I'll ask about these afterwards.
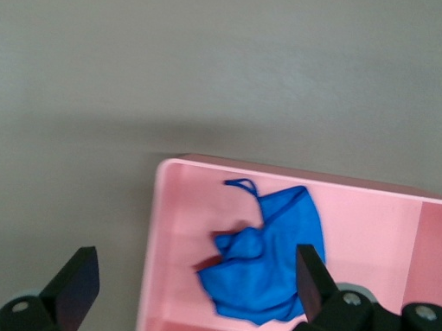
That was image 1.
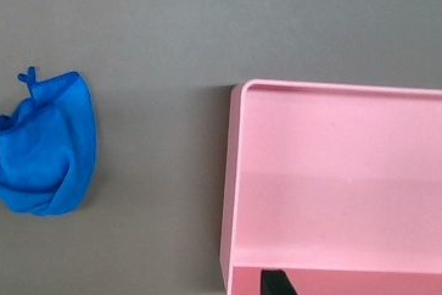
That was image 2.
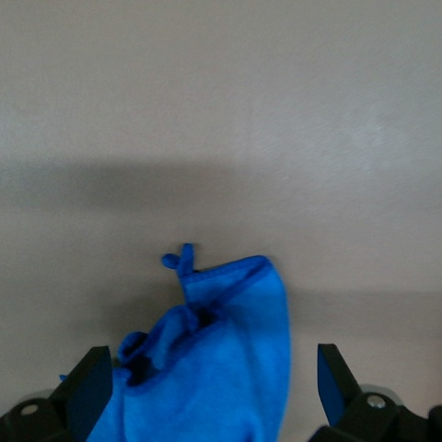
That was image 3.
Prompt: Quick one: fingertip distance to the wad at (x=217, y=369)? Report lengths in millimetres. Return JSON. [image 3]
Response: {"result_mm": 56}

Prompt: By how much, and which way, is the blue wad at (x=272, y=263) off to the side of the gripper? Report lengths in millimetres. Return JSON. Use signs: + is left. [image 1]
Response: {"left_mm": -75}

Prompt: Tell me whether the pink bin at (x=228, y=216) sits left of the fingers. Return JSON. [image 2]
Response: {"result": false}

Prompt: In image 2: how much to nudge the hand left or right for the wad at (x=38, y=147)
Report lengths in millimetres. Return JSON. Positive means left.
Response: {"left_mm": 111}

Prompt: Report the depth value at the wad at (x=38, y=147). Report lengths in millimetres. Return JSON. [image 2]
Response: {"result_mm": 518}

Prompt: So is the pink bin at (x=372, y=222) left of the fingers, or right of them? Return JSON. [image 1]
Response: {"result": "right"}

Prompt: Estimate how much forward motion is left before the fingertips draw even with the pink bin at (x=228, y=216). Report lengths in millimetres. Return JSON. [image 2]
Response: {"result_mm": 345}

